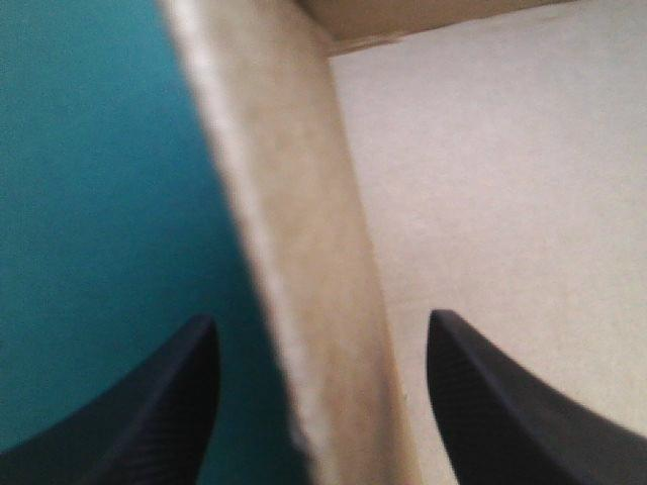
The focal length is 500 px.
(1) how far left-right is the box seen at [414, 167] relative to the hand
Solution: Right by 2.7 cm
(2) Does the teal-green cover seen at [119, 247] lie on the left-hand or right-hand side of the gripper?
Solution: Left
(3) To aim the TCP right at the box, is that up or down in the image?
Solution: Up
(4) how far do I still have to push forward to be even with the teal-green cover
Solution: Roughly 3.8 cm
